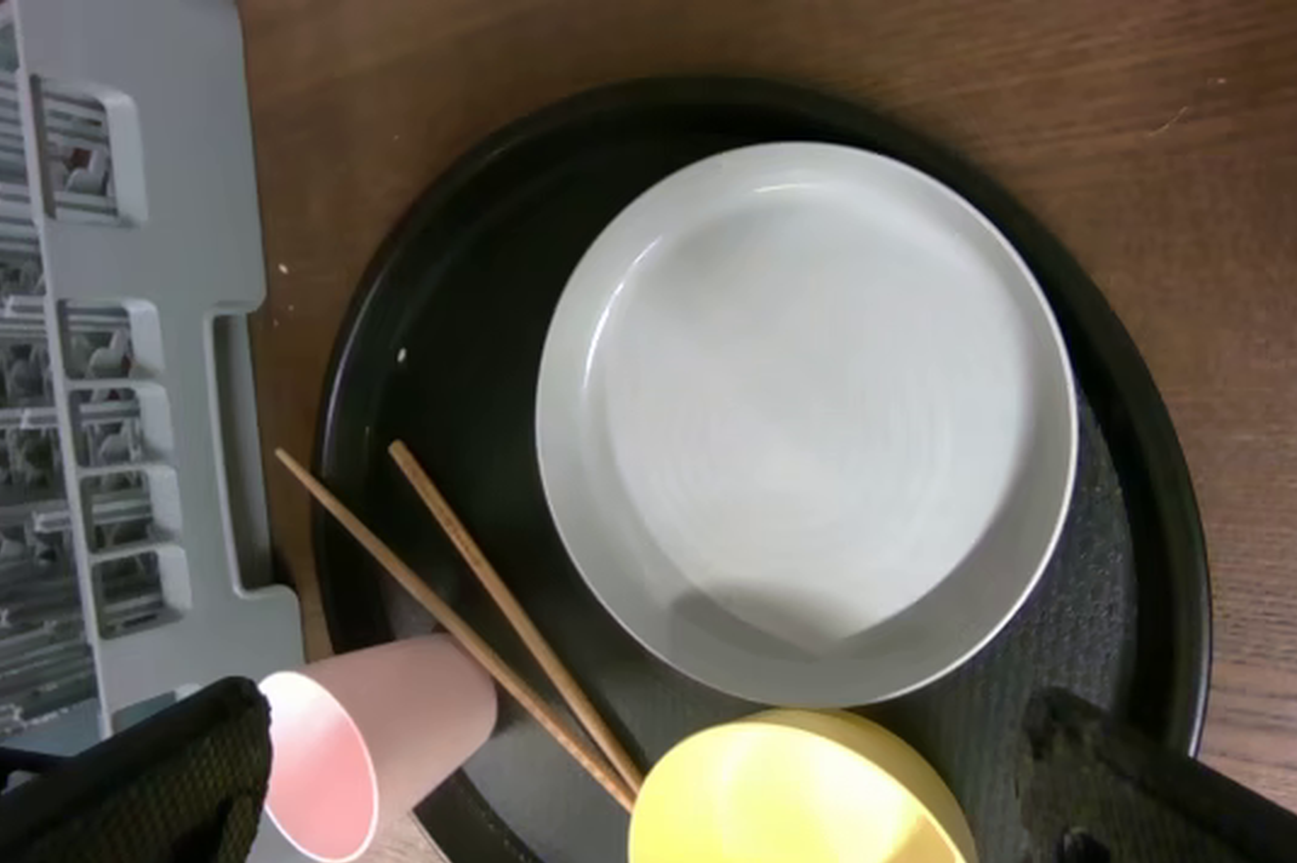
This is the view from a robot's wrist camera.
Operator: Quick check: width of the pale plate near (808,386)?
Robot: 18.4 centimeters
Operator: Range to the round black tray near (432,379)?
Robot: 36.3 centimeters
